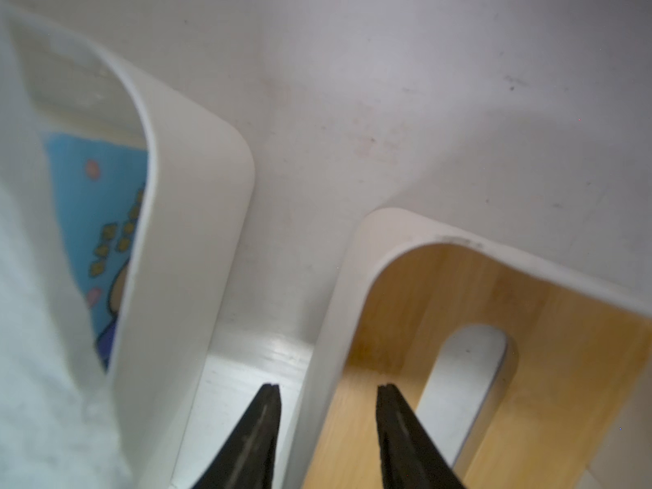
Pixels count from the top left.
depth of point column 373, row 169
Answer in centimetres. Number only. 10.4
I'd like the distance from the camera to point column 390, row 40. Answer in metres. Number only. 0.095
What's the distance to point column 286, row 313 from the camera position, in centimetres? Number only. 11.7
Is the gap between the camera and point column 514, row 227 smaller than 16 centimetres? yes
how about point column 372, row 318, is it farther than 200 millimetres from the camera no
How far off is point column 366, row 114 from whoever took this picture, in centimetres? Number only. 10.0
